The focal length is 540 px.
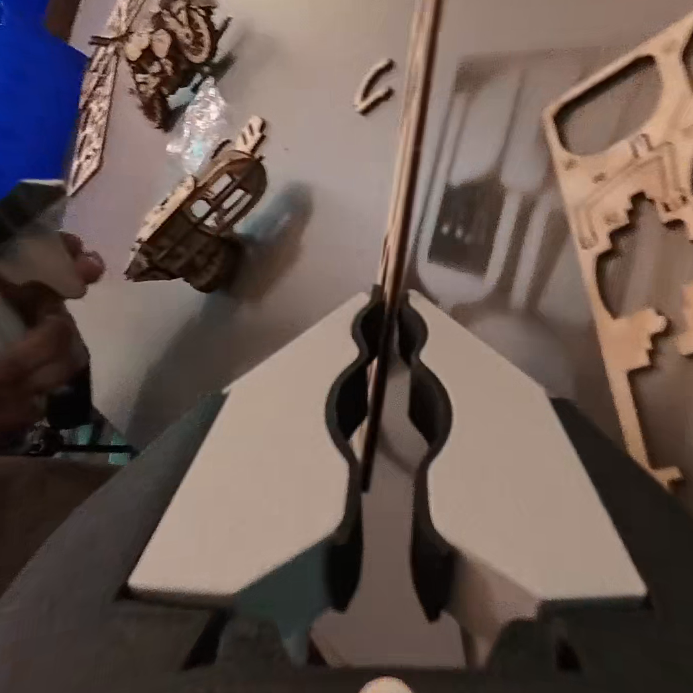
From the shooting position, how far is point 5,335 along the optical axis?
1.012ft

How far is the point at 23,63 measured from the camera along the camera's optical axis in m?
0.660

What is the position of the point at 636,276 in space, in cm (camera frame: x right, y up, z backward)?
(8.3, 2.0, -14.5)

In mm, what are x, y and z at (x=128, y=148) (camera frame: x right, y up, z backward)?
(-199, 186, -524)

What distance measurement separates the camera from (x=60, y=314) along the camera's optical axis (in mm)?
341

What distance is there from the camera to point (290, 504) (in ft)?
0.249

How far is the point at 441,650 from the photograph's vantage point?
0.172 metres

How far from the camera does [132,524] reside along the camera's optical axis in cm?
7.5

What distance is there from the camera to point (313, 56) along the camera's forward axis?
11.91 inches

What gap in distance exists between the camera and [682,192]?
0.137 m

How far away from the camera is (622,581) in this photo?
0.206 feet
